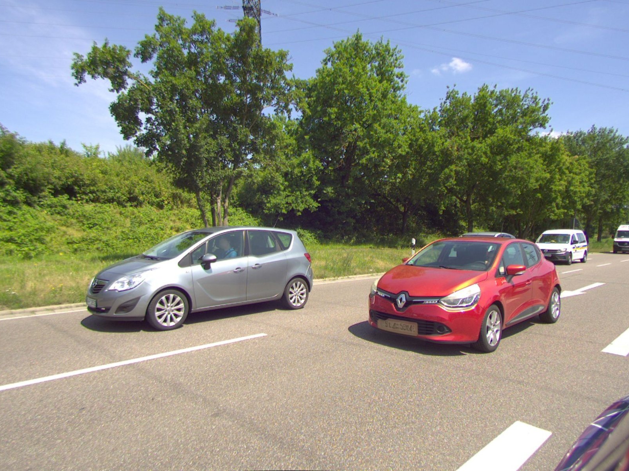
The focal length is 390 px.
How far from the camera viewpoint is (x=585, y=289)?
10.9m

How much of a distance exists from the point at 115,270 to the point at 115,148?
22.0 meters

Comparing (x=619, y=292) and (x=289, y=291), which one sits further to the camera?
(x=619, y=292)

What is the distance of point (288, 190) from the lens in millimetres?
24588

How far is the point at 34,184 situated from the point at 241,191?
12.5 metres

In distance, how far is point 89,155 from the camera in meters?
23.1

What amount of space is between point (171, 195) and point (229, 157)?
475 inches

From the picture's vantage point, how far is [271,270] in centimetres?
715

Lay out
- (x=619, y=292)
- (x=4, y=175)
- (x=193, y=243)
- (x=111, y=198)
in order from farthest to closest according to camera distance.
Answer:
(x=111, y=198) → (x=4, y=175) → (x=619, y=292) → (x=193, y=243)

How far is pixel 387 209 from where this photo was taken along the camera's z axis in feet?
135

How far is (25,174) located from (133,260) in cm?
1495

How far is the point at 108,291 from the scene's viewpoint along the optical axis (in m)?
5.56

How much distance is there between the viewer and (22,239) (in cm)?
1380

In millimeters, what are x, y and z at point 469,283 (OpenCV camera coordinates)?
(1976, 595, 5128)

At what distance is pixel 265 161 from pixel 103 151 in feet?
49.3

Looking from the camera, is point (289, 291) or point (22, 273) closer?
point (289, 291)

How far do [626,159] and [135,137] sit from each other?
5448cm

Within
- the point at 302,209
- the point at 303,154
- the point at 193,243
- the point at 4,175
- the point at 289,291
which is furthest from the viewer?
the point at 302,209

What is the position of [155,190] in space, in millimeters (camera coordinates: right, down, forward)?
(-9238, -2531, 22105)

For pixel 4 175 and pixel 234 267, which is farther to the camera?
pixel 4 175

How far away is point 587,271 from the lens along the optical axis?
1614 cm

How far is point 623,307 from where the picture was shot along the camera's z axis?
843 centimetres

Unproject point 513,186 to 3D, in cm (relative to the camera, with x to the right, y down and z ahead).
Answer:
(1375, -326, 2798)
